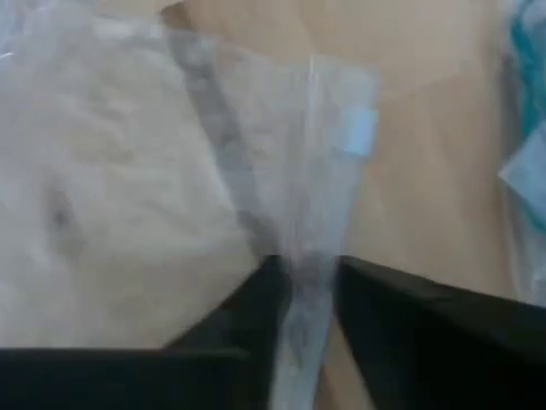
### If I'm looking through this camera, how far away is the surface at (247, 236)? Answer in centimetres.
10.9 centimetres.

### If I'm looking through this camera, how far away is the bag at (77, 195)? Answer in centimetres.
10.9 centimetres.

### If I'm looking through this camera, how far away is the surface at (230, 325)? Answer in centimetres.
6.6 centimetres.

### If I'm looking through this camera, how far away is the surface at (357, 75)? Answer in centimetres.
11.7 centimetres.

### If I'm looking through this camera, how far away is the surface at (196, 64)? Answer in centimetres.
11.6 centimetres.

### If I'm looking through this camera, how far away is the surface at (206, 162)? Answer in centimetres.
11.2 centimetres.

